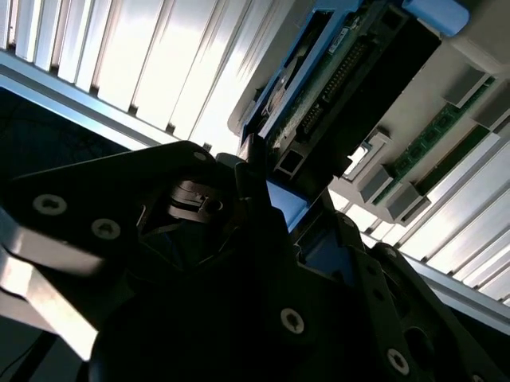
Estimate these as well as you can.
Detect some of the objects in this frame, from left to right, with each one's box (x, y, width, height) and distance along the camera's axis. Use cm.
- green memory module: [373, 77, 122, 128], 26.1 cm
- green memory module: [416, 125, 73, 70], 27.4 cm

